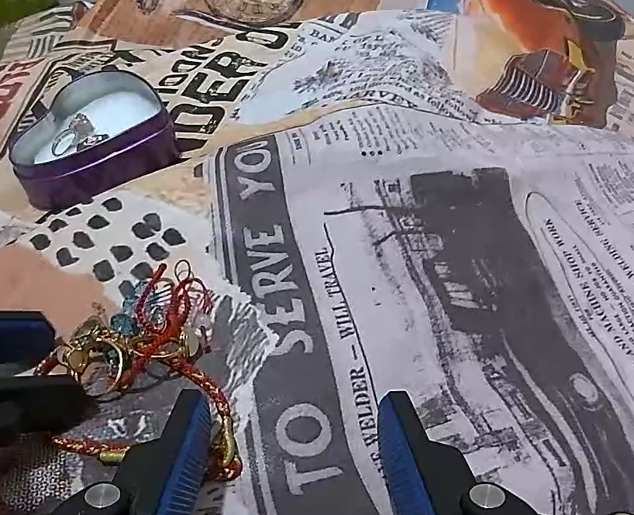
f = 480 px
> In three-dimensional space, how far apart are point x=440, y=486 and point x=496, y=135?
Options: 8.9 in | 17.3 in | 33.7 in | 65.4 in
8.9 in
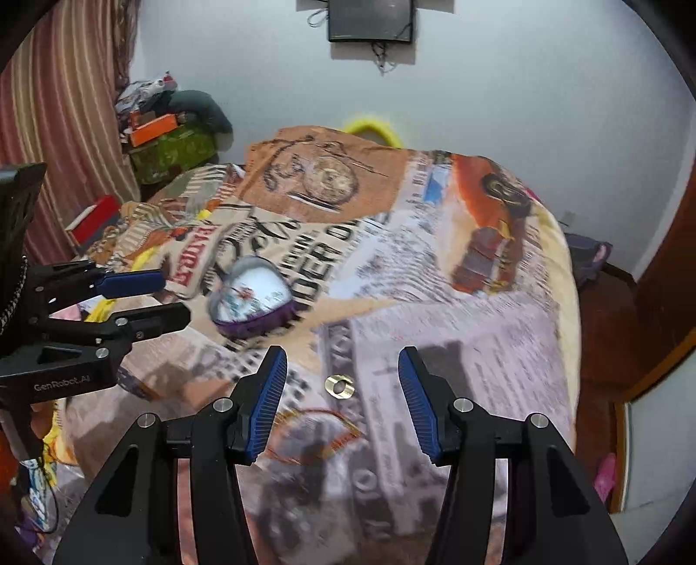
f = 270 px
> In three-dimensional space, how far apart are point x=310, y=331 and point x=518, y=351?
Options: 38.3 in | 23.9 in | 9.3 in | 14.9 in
9.3 in
